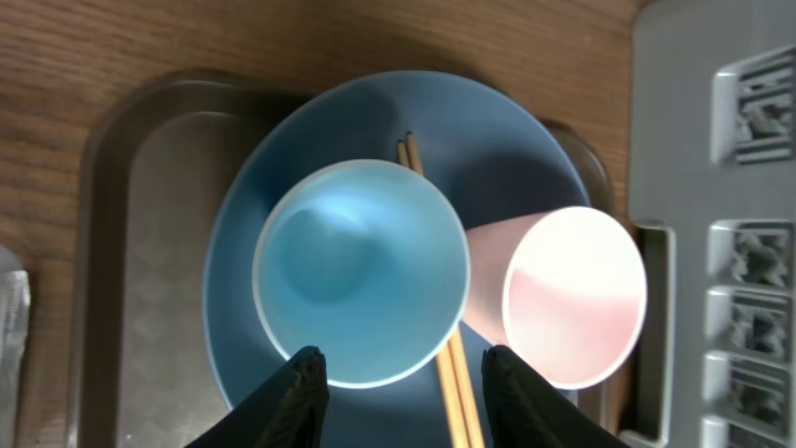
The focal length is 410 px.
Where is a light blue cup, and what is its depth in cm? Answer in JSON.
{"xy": [361, 274], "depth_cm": 21.9}
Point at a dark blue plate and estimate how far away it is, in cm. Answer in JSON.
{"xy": [495, 162], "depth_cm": 23.2}
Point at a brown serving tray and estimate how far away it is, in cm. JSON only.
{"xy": [172, 142], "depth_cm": 19.4}
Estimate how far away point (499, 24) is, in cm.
26.3
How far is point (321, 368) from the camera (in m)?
0.093
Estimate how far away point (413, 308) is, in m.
0.167
